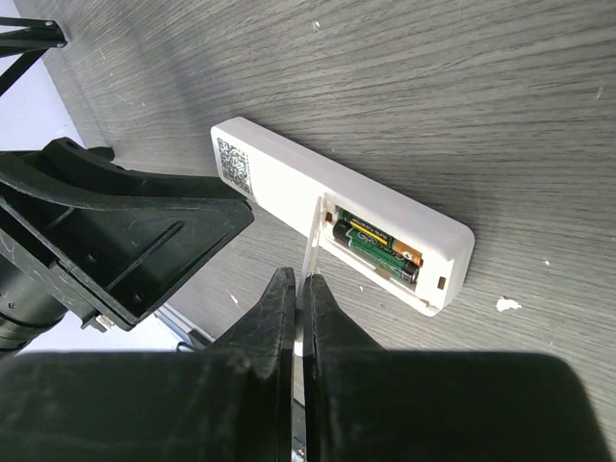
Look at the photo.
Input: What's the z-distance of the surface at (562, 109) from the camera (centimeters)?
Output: approx. 11.2 cm
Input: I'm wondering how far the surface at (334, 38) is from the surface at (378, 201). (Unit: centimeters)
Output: approx. 6.5 cm
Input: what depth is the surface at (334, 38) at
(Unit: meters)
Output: approx. 0.161 m
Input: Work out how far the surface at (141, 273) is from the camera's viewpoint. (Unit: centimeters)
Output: approx. 21.4 cm
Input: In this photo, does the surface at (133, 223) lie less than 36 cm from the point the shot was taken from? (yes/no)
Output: yes
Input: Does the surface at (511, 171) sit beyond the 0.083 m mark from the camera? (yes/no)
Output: yes
